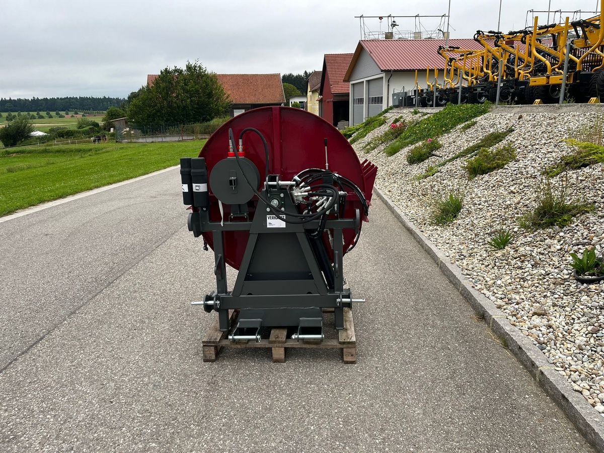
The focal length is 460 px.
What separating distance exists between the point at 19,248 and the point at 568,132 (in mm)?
9582

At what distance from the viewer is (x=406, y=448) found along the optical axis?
9.07 ft

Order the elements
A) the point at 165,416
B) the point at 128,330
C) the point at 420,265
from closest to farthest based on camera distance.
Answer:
the point at 165,416 < the point at 128,330 < the point at 420,265

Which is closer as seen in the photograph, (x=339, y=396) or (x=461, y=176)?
(x=339, y=396)

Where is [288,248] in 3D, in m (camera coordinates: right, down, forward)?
(-0.11, 0.19, 3.86)

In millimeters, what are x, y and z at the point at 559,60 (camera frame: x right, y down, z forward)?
(7619, -4908, 13484)

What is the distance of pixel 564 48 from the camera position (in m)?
12.9

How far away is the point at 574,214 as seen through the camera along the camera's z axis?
550 centimetres

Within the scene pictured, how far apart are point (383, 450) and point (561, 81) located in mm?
12234

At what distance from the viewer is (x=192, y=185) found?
3559 millimetres

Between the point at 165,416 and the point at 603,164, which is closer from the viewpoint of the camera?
the point at 165,416

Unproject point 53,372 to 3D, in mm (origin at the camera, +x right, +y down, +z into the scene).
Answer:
(-2005, 1178, 3670)

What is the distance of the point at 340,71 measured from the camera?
43688 millimetres

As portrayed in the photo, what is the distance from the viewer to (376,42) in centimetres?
3403

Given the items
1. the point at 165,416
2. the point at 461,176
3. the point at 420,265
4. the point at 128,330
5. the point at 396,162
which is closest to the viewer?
the point at 165,416

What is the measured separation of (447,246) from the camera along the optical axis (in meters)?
6.44

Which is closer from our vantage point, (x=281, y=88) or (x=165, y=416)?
(x=165, y=416)

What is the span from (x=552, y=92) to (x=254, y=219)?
12.6m

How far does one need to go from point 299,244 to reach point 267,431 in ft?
4.84

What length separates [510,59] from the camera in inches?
719

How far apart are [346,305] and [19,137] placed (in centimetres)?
6665

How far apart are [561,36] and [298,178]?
13146 millimetres

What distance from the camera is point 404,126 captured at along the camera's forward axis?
1847 centimetres
